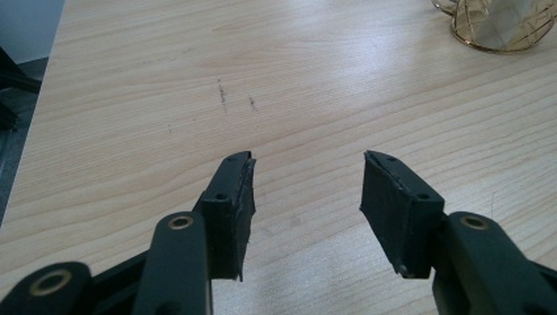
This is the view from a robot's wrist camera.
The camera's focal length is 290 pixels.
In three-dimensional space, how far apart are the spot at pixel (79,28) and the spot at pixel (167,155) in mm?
Approximately 229 millimeters
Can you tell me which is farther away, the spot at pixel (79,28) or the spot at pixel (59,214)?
The spot at pixel (79,28)
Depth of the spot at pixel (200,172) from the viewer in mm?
Approximately 185 millimeters
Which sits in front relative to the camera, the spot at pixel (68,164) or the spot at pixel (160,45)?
The spot at pixel (68,164)
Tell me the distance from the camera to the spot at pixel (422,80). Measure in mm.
Approximately 220 millimeters
